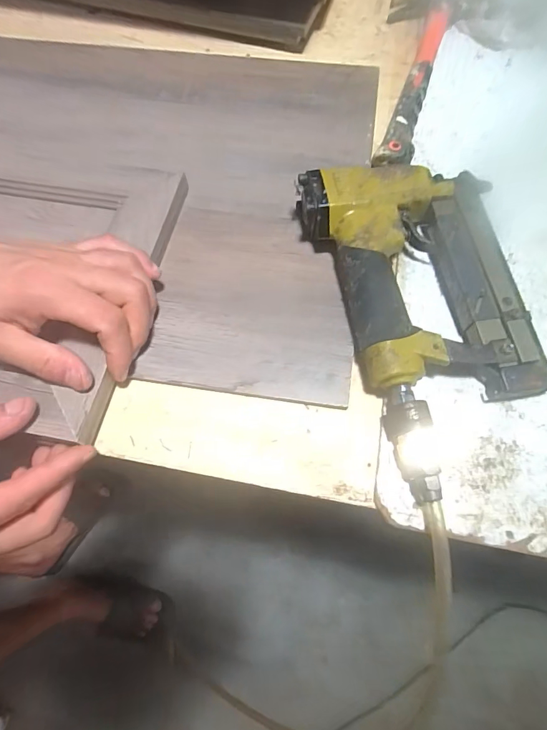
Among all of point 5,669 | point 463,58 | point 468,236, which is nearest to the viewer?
point 468,236

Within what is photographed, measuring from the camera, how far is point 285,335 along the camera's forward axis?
0.299 metres

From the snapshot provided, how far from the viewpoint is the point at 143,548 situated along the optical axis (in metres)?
1.009

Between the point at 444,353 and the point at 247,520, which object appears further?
the point at 247,520

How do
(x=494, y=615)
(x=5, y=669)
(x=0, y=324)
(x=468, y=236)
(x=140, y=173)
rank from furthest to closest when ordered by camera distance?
(x=494, y=615)
(x=5, y=669)
(x=140, y=173)
(x=468, y=236)
(x=0, y=324)

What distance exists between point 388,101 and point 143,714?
3.930 ft

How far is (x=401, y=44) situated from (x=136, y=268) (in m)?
0.407

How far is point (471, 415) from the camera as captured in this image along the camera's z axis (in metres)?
0.272

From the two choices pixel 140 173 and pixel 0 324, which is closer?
pixel 0 324

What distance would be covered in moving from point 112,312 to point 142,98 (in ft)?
0.937

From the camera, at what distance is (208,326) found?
12.00 inches

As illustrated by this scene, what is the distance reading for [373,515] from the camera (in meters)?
1.023

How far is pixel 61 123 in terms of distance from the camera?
0.404 m

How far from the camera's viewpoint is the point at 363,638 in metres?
0.915

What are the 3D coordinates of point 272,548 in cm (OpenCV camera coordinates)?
(-0.1, 46.5, 102.1)

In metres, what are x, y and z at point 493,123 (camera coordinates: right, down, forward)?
(0.213, -0.234, 0.391)

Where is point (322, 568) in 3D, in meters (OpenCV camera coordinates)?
(0.122, 0.502, 0.991)

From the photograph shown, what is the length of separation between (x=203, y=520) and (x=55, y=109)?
3.021 feet

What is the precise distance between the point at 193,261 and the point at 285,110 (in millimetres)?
193

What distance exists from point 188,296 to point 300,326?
0.090 metres

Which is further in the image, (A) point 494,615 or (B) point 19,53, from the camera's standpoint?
(A) point 494,615

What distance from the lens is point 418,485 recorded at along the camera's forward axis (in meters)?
0.241

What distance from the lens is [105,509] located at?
3.368 feet
